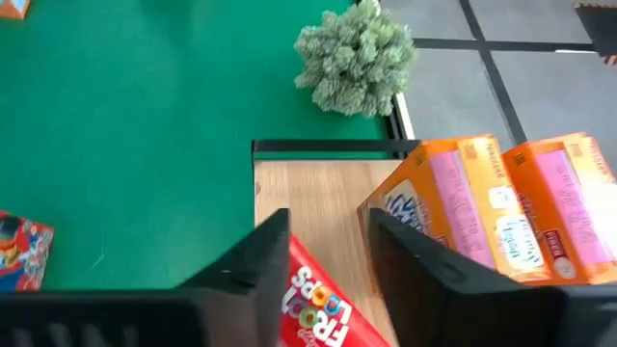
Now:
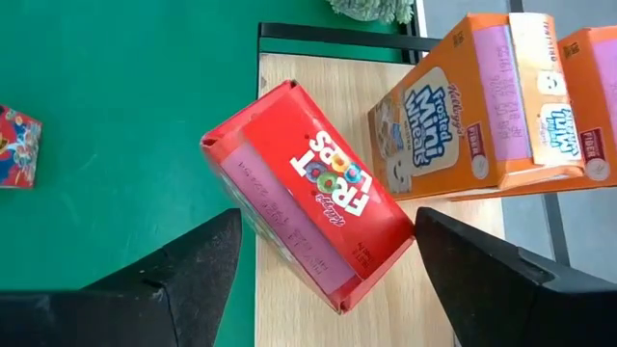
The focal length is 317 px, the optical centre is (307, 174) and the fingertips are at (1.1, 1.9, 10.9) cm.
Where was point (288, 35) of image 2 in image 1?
[279, 148]
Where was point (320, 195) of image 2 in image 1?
[302, 330]
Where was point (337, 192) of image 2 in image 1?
[318, 326]
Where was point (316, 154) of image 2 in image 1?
[298, 290]
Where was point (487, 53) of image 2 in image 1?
[442, 175]
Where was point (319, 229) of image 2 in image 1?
out of view
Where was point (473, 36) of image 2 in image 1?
[430, 160]
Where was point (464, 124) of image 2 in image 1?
[434, 234]
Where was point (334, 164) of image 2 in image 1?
[314, 298]
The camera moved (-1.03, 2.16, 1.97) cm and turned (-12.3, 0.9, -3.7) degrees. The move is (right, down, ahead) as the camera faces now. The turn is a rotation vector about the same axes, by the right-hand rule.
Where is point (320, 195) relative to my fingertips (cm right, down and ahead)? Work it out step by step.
Same point in image 1: (302, 330)
Lens distortion: small
Corrected for the turn = (302, 330) rotated by (12.3, -0.9, 3.7) degrees = (290, 252)
Shift in y = 252 - 195 = 57 px
Pixels from centre = 252 - 174 = 78 px
Depth = (focal length * move down - pixels from centre * move ahead) / shift = (317 * 2.16 - 78 * 1.97) / 57 = (684.72 - 153.66) / 57 = 531.06 / 57 = 9.3 cm
Right of the camera = (x - centre x) * depth / focal length = (320 - 307) * 9.3 / 317 = 0.4 cm
Down from the camera = (y - centre y) * depth / focal length = (195 - 174) * 9.3 / 317 = 0.6 cm
Offset = (right, down, depth) - fingertips = (0.4, 0.6, 9.3) - (1.1, 1.9, 10.9) = (-0.7, -1.3, -1.6) cm
Between the fingers? maybe
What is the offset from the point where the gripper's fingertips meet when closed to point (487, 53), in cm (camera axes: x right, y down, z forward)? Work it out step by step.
Same point in image 1: (442, 175)
Lens distortion: small
Corrected for the turn = (442, 175) rotated by (12.3, -0.9, 3.7) degrees = (441, 115)
Shift in y = 115 - 53 = 62 px
Pixels from centre = 115 - 174 = -59 px
Depth = (focal length * move down - pixels from centre * move ahead) / shift = (317 * 2.16 - (-59) * 1.97) / 62 = (684.72 - (-116.23)) / 62 = 800.95 / 62 = 12.9 cm
Right of the camera = (x - centre x) * depth / focal length = (487 - 307) * 12.9 / 317 = 7.3 cm
Down from the camera = (y - centre y) * depth / focal length = (53 - 174) * 12.9 / 317 = -4.9 cm
Offset = (right, down, depth) - fingertips = (7.3, -4.9, 12.9) - (1.1, 1.9, 10.9) = (6.2, -6.8, 2.0) cm
Between the fingers? no
